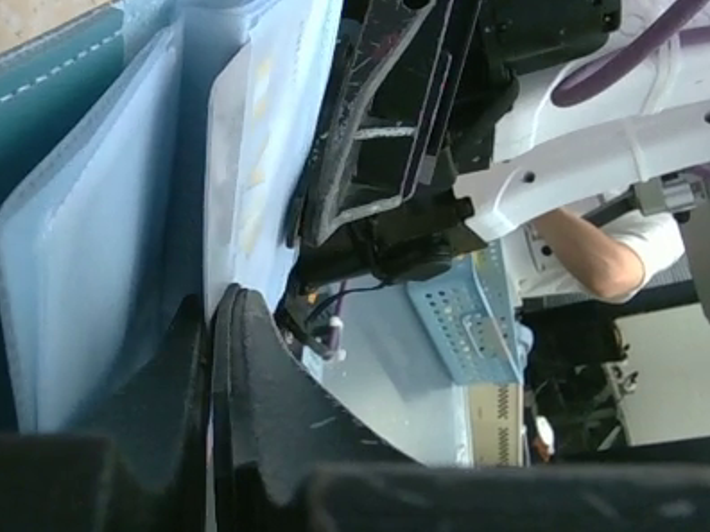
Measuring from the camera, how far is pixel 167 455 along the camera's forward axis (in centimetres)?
7.4

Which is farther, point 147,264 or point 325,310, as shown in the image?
point 325,310

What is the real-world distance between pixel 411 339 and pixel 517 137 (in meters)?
0.556

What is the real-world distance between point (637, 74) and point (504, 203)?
0.472 feet

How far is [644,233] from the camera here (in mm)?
1380

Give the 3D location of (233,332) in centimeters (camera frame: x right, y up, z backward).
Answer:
(-1.9, -1.0, -12.0)

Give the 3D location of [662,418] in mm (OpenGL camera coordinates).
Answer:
(2044, -1021, -5755)

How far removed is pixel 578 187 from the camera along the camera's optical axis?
1.631ft

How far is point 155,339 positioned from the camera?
13.2cm

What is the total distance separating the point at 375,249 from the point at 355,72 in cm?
34.8

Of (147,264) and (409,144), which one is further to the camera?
(409,144)

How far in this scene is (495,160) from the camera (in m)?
0.402

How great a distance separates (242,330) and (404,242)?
0.408 m

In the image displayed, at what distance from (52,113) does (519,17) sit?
10.12 inches

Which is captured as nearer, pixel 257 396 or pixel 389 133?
pixel 257 396

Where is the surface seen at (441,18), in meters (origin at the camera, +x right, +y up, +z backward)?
(0.025, 0.075, -0.236)

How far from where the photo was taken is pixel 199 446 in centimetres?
7.8

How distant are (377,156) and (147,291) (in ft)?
0.446

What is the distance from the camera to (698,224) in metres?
1.223

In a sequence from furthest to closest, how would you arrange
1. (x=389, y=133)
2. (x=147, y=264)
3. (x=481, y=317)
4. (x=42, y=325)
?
(x=481, y=317)
(x=389, y=133)
(x=147, y=264)
(x=42, y=325)

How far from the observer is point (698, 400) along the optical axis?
556.1 centimetres

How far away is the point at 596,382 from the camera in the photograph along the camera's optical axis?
6102 mm

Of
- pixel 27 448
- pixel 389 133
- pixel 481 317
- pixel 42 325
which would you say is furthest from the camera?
pixel 481 317
